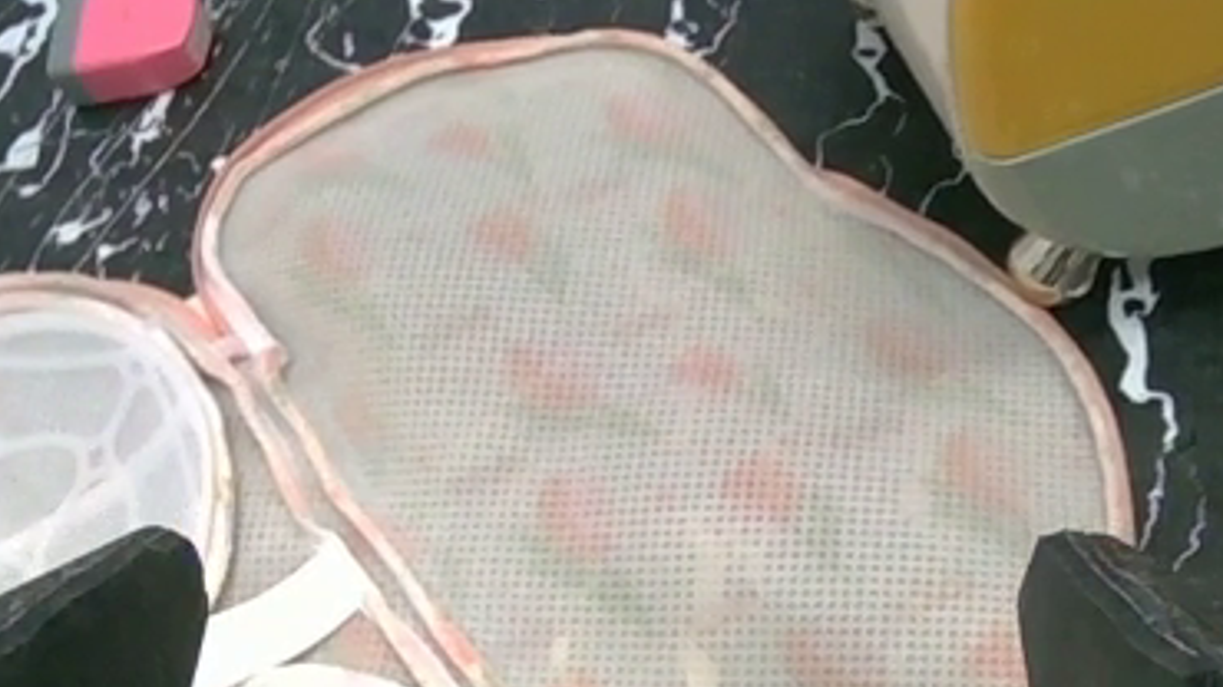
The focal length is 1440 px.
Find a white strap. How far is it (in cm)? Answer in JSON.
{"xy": [259, 635], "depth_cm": 38.7}
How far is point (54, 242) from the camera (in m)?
0.491
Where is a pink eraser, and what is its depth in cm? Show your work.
Pixel: (133, 34)
Edges: (52, 50), (209, 27)
Size in pixels = sqrt((209 - 52)^2 + (50 - 27)^2) = 159 px
Physical size: about 5.6 cm
Depth = focal length * physical size / size in pixels = 1440 * 5.6 / 159 = 50.7 cm
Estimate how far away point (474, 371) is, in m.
0.416
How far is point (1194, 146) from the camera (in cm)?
34.5
